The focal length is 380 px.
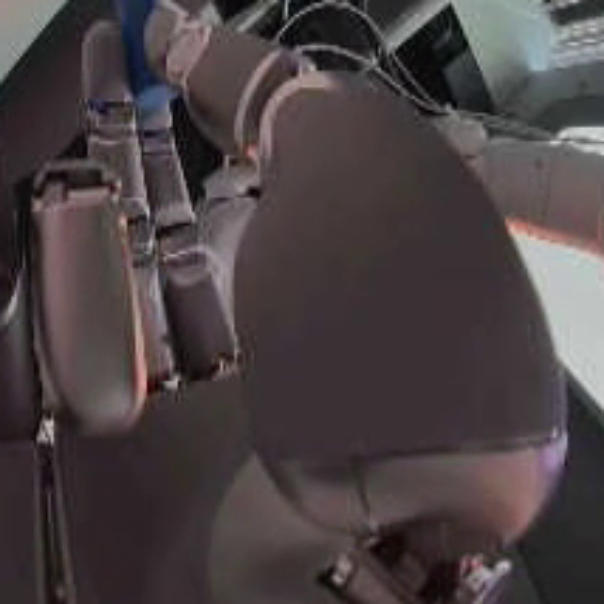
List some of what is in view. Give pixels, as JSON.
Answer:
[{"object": "small blue cylinder peg", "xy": [136, 4]}]

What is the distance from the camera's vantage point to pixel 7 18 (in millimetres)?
128

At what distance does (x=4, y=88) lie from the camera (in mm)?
195

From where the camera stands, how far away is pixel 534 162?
39.6 centimetres

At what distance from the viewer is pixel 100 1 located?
21.1 centimetres
